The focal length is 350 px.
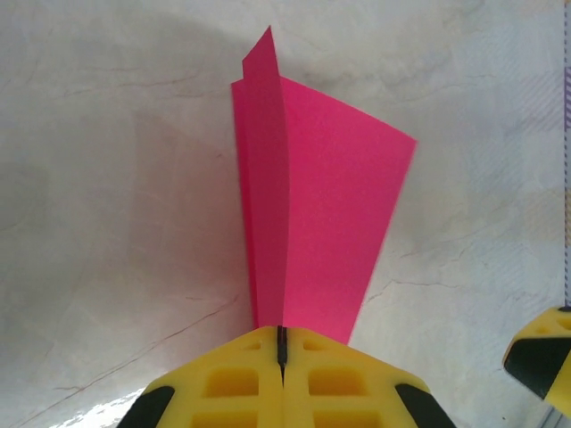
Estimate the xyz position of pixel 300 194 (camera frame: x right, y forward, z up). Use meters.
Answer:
(0.008, 0.150, 0.009)

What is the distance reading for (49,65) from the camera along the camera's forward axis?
0.335 ft

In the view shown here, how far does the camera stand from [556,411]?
0.447 m

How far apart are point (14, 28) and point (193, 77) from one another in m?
0.053

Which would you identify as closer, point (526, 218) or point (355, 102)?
point (355, 102)

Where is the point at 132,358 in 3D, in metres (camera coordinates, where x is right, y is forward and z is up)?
(-0.051, 0.119, -0.049)

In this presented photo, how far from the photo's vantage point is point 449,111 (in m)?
0.256

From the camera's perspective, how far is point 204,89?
13.3 cm

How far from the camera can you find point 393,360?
0.718 ft

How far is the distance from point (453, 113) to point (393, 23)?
89 millimetres

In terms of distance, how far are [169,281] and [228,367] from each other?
0.214ft

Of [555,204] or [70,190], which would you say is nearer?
[70,190]

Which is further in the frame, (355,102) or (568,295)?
(568,295)

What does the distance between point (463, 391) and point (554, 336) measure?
0.184 metres

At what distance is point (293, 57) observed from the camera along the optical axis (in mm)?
161

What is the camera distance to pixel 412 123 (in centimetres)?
22.5

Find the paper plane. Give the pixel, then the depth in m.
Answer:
[312, 204], 0.155 m

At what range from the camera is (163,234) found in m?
0.125
